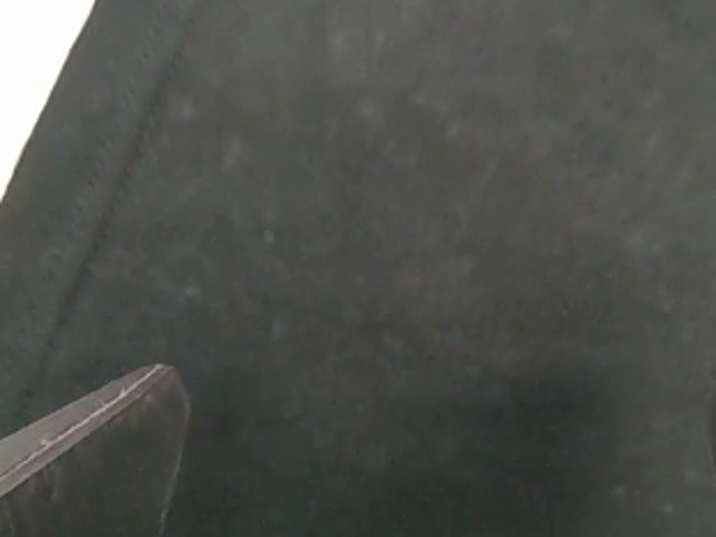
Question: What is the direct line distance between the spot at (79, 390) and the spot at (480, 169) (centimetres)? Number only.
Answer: 8.7

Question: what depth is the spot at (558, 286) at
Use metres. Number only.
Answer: 0.179

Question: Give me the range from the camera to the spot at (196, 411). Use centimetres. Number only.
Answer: 17.8

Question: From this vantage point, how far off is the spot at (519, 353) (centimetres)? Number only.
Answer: 17.9

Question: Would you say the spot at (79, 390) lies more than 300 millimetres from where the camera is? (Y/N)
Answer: N

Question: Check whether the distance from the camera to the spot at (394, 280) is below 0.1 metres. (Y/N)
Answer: N

